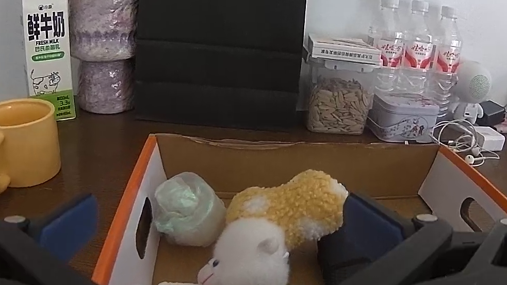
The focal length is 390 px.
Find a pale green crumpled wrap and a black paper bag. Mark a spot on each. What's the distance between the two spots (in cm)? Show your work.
Pale green crumpled wrap: pixel (189, 207), depth ≈ 29.8 cm
Black paper bag: pixel (223, 14), depth ≈ 56.2 cm
Gap in the image plane ≈ 21.5 cm
Depth gap = 56.2 - 29.8 = 26.4 cm
Distance = √(gap in the image plane² + depth gap²) = √(21.5² + 26.4²) = 34.0 cm
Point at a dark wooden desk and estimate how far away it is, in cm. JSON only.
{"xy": [99, 137], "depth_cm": 53.2}
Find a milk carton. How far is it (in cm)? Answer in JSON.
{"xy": [48, 46], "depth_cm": 53.5}
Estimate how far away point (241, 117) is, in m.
0.598
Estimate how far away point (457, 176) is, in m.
0.346
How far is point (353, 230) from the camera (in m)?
0.126
